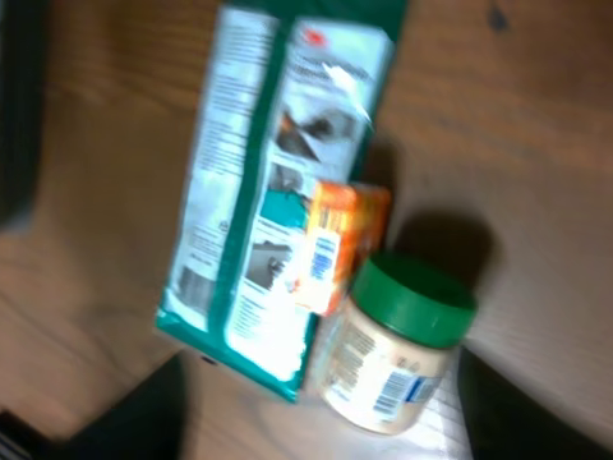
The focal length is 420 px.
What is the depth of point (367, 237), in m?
0.247
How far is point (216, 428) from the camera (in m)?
0.352
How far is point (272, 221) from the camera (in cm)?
28.6
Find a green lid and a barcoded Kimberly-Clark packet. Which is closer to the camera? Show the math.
Green lid: at (410, 298), depth ≈ 20.1 cm
Barcoded Kimberly-Clark packet: at (303, 51), depth ≈ 26.7 cm
Compare the depths: 20.1 < 26.7
Closer to the camera: green lid
